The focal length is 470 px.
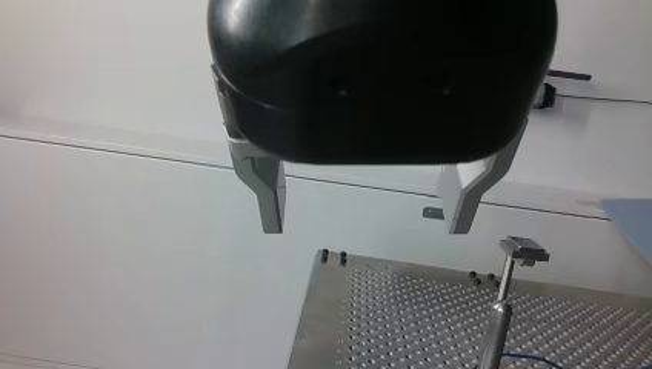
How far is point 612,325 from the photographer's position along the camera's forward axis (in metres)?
0.643

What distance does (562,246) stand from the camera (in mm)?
1211

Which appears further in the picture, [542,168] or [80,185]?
[542,168]

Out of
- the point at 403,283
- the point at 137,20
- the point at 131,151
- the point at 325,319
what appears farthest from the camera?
the point at 137,20

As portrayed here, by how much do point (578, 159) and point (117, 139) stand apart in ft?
4.382

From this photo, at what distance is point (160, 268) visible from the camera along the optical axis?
131.3 cm

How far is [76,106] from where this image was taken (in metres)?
1.458

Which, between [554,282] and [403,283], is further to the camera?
[554,282]

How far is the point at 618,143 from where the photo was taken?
4.517ft

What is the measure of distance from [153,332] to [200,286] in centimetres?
21.9

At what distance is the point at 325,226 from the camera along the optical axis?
48.95 inches

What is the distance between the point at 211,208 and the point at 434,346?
859 millimetres

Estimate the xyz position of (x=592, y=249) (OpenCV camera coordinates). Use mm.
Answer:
(672, 131, 1207)

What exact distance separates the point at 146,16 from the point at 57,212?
0.615m

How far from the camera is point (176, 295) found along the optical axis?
4.382 ft

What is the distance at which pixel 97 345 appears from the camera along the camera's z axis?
1400 mm

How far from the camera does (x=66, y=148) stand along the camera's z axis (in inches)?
48.67

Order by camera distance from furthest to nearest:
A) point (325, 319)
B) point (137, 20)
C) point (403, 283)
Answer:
point (137, 20)
point (403, 283)
point (325, 319)

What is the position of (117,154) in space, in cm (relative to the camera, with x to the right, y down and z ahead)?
(-56.0, -11.7, 123.0)

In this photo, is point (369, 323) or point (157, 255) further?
point (157, 255)

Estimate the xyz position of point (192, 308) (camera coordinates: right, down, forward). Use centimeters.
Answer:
(-39.7, 31.3, 134.3)

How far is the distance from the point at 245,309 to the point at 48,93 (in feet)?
2.980

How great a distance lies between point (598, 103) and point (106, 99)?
4.807 ft
